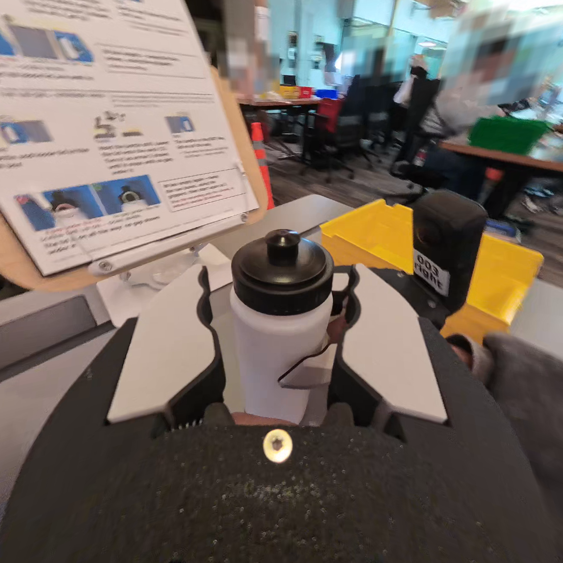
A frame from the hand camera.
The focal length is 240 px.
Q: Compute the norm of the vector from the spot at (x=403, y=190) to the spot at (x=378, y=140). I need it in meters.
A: 2.169
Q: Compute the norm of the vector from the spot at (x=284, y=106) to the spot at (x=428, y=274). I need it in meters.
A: 3.037
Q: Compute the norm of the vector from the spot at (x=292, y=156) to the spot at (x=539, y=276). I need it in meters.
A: 3.191
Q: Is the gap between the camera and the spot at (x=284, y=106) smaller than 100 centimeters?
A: no
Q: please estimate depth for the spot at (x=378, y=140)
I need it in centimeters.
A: 426.9
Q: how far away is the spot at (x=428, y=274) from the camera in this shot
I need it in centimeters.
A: 20.2
